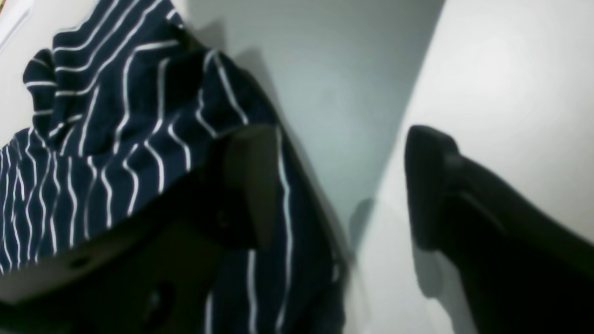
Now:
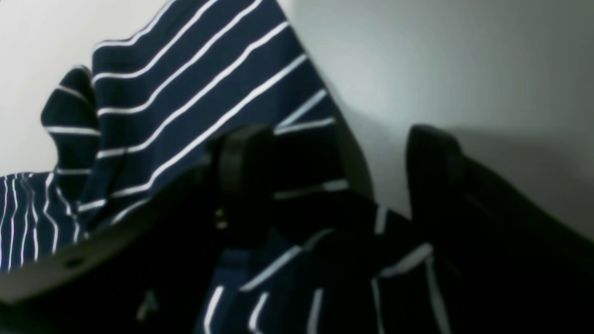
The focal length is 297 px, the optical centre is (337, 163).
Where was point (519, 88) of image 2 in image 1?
[318, 90]
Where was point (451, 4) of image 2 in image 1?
[281, 44]
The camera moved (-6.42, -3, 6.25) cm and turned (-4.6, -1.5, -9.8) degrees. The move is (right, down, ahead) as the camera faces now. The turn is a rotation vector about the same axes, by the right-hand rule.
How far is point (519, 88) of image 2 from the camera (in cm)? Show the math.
In image 1: (318, 90)
Lens distortion: small
Corrected for the turn = (318, 90) rotated by (4.6, 1.5, 9.8) degrees = (340, 63)
Shift in x = 340 − 519 = -179 px
Pixels from centre = 340 − 337 = 3 px
Depth = (focal length × move right − pixels from centre × move ahead) ÷ shift = (297 × (-6.42) − 3 × 6.25) ÷ (-179) = (-1906.74 − 18.75) ÷ (-179) = -1925.49 ÷ (-179) = 10.8 cm
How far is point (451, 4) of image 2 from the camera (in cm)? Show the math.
In image 1: (281, 44)
Lens distortion: small
Corrected for the turn = (281, 44) rotated by (4.6, 1.5, 9.8) degrees = (311, 8)
Shift in x = 311 − 451 = -140 px
Pixels from centre = 311 − 337 = -26 px
Depth = (focal length × move right − pixels from centre × move ahead) ÷ shift = (297 × (-6.42) − (-26) × 6.25) ÷ (-140) = (-1906.74 − (-162.5)) ÷ (-140) = -1744.24 ÷ (-140) = 12.5 cm
